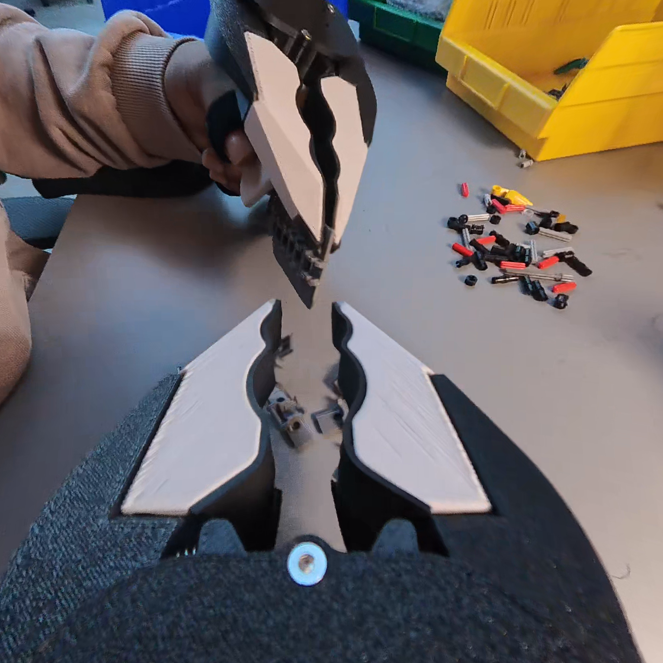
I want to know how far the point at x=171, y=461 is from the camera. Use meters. About 0.07m
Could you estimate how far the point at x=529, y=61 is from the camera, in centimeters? About 46cm
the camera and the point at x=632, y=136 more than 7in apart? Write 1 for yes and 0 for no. 1
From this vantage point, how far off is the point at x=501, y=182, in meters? About 0.33m
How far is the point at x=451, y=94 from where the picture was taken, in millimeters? About 442mm
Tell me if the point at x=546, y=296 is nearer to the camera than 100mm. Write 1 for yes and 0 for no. 0
